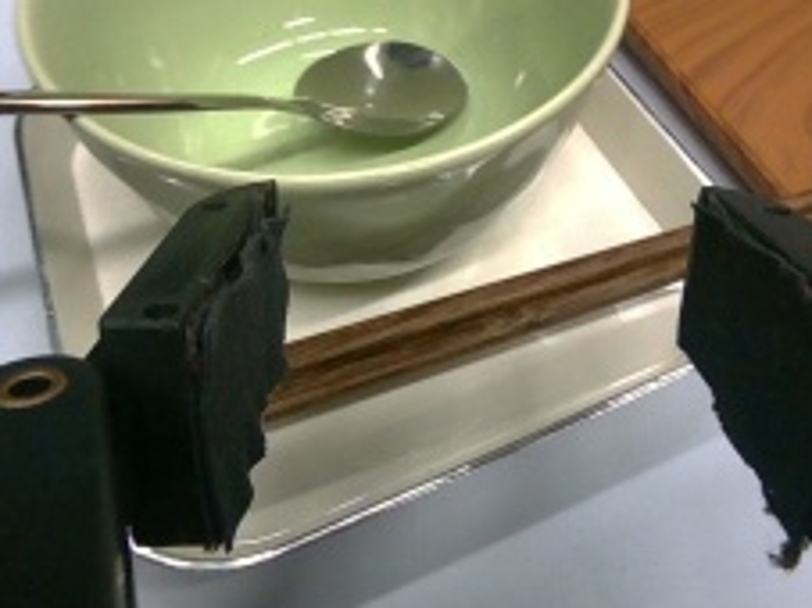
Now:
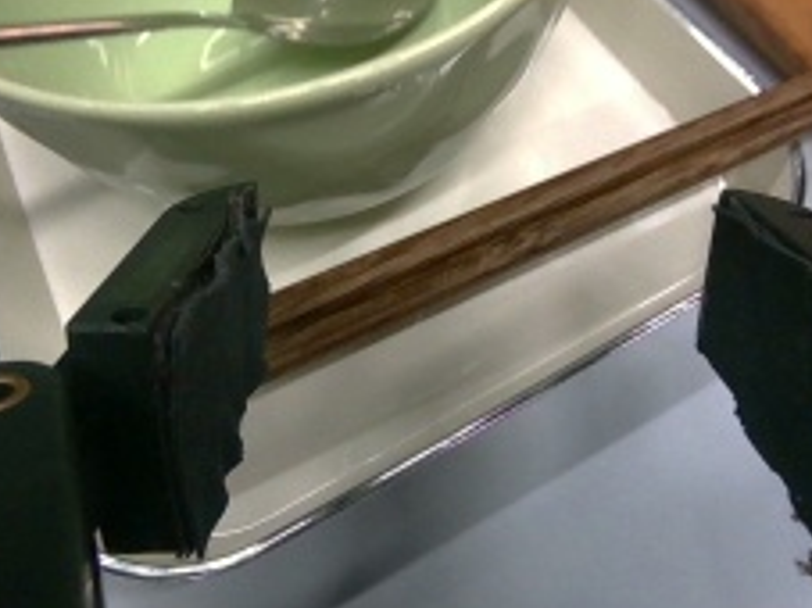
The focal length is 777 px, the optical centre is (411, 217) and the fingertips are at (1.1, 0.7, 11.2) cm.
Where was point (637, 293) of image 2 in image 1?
[615, 372]
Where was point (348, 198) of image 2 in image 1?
[376, 265]
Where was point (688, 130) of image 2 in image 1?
[670, 237]
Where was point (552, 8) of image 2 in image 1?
[566, 125]
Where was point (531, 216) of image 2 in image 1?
[531, 296]
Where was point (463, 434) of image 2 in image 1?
[461, 472]
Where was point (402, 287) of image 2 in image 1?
[416, 345]
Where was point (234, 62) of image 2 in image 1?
[284, 137]
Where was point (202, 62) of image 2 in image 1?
[254, 131]
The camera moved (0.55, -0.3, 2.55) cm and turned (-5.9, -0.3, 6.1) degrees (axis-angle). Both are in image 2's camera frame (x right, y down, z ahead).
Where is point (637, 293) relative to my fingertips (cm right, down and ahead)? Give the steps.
Match in image 1: (615, 372)
Lens distortion: small
With the camera's turn undone = (615, 372) rotated by (5.9, 0.3, -6.1) degrees = (627, 268)
Shift in y = 268 - 293 = -25 px
Pixels from centre = 268 - 217 = 51 px
Depth = (focal length × move down - pixels from centre × move ahead) / shift = (777 × (-0.3) - 51 × 2.55) / (-25) = (-233.1 - 130.05) / (-25) = -363.15 / (-25) = 14.5 cm
Right of the camera = (x - centre x) × depth / focal length = (637 - 411) × 14.5 / 777 = 4.2 cm
Down from the camera = (y - centre y) × depth / focal length = (293 - 217) × 14.5 / 777 = 1.4 cm
Offset = (right, down, depth) - fingertips = (4.2, 1.4, 14.5) - (1.1, 0.7, 11.2) = (3.1, 0.7, 3.3) cm
Between the fingers? no
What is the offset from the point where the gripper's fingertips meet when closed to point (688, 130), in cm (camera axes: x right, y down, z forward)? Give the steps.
Match in image 1: (670, 237)
Lens distortion: small
With the camera's turn undone = (670, 237) rotated by (5.9, 0.3, -6.1) degrees = (672, 129)
Shift in x = 672 - 688 = -16 px
Pixels from centre = 672 - 411 = 261 px
Depth = (focal length × move right - pixels from centre × move ahead) / shift = (777 × 0.55 - 261 × 2.55) / (-16) = (427.35 - 665.55) / (-16) = -238.2 / (-16) = 14.9 cm
Right of the camera = (x - centre x) × depth / focal length = (688 - 411) × 14.9 / 777 = 5.3 cm
Down from the camera = (y - centre y) × depth / focal length = (130 - 217) × 14.9 / 777 = -1.7 cm
Offset = (right, down, depth) - fingertips = (5.3, -1.7, 14.9) - (1.1, 0.7, 11.2) = (4.2, -2.4, 3.7) cm
Between the fingers? no
